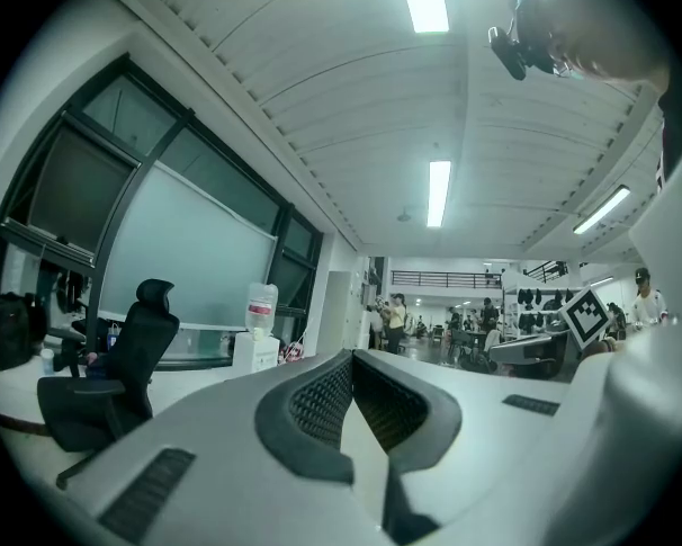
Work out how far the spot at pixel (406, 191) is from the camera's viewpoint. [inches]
It's 82.6 inches away.
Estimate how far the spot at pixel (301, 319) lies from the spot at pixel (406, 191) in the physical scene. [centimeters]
It comes to 253.1 centimeters.
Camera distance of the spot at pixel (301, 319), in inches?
108.6 inches.
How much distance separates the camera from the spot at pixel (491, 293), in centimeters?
400.7 centimeters from the camera.
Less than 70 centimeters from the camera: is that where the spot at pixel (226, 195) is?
No
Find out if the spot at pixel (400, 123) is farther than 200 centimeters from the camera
No
